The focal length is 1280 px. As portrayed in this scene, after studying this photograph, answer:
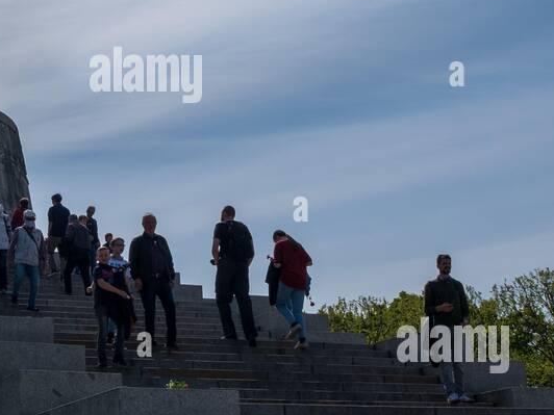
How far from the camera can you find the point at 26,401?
1352 cm

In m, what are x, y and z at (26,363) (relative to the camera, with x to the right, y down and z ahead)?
(-2.84, 1.78, 14.48)

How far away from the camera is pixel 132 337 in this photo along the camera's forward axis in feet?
61.4

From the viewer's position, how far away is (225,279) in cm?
1731

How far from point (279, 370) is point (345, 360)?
6.11 feet

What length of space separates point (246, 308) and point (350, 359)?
72.1 inches

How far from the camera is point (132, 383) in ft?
49.0

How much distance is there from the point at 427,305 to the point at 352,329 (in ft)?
138

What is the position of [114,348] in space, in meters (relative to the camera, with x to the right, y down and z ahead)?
(-2.05, 1.78, 16.10)

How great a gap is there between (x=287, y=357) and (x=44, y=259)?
28.7 ft

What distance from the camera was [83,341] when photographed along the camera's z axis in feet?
57.4

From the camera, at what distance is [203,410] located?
12.1 metres

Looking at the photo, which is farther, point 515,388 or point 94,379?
point 515,388

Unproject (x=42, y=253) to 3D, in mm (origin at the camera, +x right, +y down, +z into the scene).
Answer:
(-4481, 886, 24279)

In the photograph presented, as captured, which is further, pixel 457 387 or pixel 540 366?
pixel 540 366

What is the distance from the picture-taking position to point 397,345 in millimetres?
19552

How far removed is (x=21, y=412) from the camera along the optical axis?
13543mm

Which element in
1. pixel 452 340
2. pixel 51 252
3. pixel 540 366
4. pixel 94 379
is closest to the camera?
pixel 94 379

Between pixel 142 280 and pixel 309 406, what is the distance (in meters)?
2.75

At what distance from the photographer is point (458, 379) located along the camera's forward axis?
16248mm

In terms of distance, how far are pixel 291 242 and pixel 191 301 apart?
762 cm

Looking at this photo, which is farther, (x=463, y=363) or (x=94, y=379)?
(x=463, y=363)

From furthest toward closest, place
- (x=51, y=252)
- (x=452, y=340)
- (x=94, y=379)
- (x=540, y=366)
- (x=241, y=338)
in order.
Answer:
(x=540, y=366), (x=51, y=252), (x=241, y=338), (x=452, y=340), (x=94, y=379)
